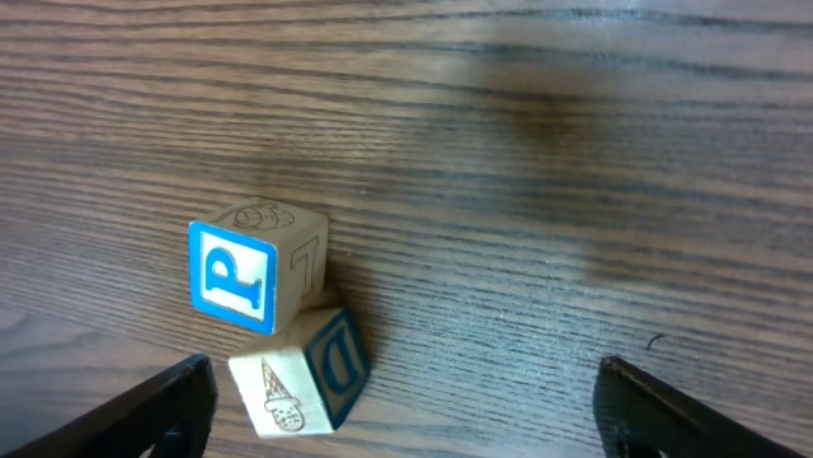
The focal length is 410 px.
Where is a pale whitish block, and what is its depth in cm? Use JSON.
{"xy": [258, 242], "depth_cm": 11.2}
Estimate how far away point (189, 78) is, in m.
0.138
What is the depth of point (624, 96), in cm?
10.1
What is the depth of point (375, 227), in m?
0.133
